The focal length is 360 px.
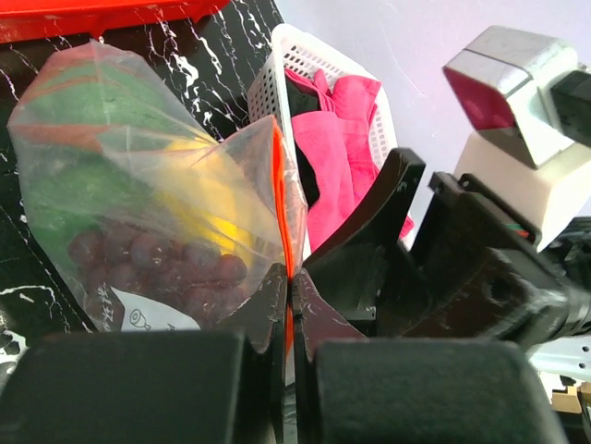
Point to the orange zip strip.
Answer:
[280,185]

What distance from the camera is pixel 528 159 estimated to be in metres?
0.130

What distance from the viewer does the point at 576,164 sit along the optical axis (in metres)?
0.122

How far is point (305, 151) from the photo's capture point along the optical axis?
0.405 m

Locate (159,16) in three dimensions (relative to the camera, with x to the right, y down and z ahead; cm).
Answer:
(-15.9, -24.2, 41.3)

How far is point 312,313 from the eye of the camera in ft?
0.312

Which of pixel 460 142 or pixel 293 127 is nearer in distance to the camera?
pixel 293 127

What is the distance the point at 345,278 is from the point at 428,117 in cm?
52.0

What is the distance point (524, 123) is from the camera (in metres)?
0.118

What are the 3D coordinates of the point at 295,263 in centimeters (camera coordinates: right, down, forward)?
(-0.1, 1.4, 13.6)

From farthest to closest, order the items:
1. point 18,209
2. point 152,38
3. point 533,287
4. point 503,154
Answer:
point 152,38 > point 18,209 > point 503,154 > point 533,287

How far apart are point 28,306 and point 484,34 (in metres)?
0.349

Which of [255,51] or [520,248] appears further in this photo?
[255,51]

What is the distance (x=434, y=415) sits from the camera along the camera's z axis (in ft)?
0.099

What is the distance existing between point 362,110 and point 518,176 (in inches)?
17.50

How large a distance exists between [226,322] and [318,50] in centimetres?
47.8

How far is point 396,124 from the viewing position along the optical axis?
2.144 feet

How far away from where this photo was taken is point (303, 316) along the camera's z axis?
9.2 cm

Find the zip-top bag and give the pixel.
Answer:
[111,157]
